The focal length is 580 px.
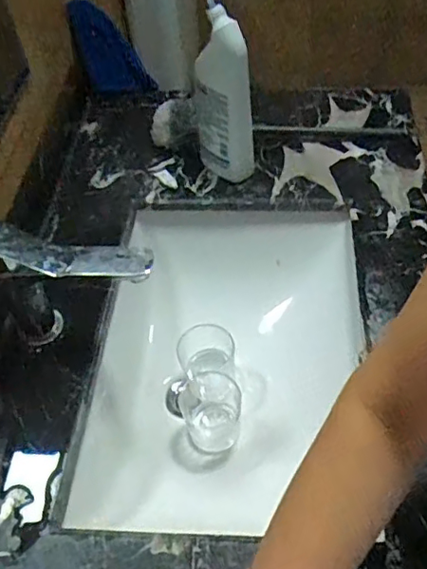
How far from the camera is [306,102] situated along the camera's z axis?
88.4 cm

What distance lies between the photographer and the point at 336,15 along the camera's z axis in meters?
0.843

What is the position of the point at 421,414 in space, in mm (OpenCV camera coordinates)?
(136, 85, 372)

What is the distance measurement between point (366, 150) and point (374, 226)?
15.7 centimetres

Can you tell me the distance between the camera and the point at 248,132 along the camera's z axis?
765mm

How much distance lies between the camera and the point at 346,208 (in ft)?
2.495

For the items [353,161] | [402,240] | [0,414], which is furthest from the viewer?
[353,161]

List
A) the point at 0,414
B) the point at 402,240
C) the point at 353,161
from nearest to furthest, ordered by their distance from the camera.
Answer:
the point at 0,414
the point at 402,240
the point at 353,161

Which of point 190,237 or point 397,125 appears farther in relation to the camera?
point 397,125

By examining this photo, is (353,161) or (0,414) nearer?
(0,414)

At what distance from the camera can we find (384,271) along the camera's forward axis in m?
0.685

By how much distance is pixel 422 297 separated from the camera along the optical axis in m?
0.370

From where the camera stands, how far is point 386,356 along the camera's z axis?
0.375 m

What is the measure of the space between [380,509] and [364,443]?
47 millimetres

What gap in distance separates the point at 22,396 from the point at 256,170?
1.449 ft

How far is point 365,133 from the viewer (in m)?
0.858

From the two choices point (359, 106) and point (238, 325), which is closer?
point (238, 325)

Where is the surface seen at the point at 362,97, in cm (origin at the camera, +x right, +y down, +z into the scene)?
(23.9, -29.9, 91.2)

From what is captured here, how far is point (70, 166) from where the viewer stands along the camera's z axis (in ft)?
2.664

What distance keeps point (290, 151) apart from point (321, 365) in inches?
12.15

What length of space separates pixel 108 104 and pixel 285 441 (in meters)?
0.597

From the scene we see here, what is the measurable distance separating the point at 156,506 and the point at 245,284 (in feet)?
0.960

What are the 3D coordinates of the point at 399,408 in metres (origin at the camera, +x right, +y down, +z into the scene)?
(0.122, 0.082, 0.373)
